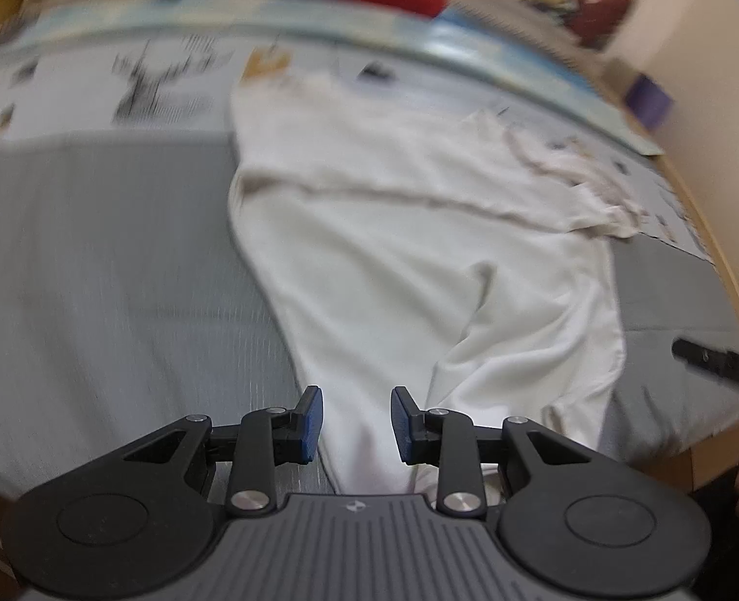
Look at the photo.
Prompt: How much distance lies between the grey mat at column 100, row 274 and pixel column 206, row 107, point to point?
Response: Around 21.9 centimeters, point to point.

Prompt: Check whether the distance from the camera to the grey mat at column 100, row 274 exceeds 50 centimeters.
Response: Nope.

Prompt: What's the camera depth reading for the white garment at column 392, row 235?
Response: Roughly 27.8 centimeters from the viewpoint.

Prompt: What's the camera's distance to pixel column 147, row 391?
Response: Its depth is about 19.9 centimeters.

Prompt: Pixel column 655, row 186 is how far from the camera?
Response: 46.4 centimeters, roughly.

